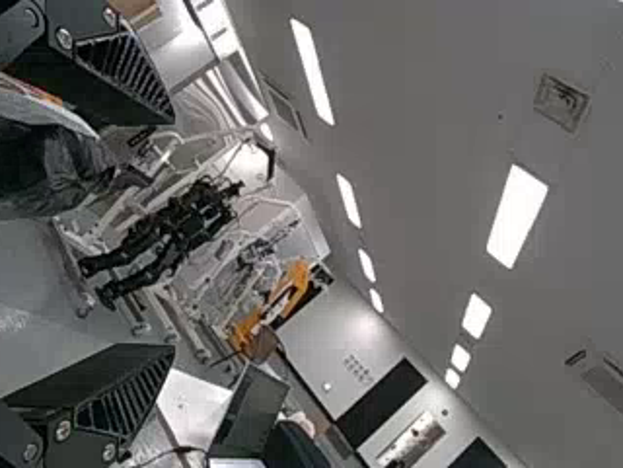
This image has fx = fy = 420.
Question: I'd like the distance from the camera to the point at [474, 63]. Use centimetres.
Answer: Approximately 247.5 cm

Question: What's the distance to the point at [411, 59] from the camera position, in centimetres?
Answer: Approximately 293.4 cm

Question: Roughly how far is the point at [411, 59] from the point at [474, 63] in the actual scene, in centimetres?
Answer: Approximately 56.9 cm

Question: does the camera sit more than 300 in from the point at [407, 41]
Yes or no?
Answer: No

